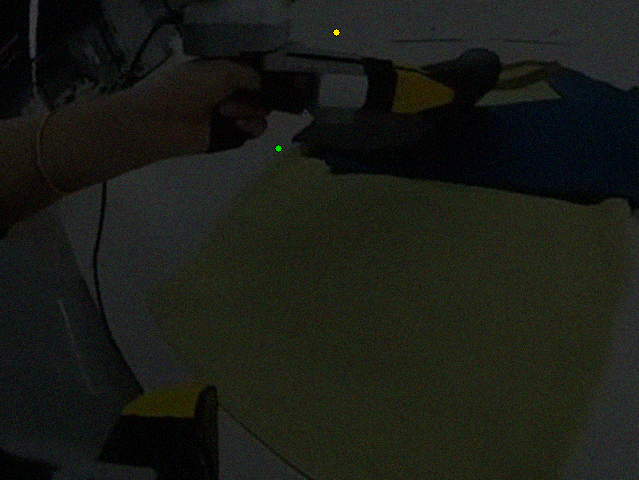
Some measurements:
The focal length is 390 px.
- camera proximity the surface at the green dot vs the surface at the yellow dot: the surface at the green dot
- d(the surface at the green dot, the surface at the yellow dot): 17 inches
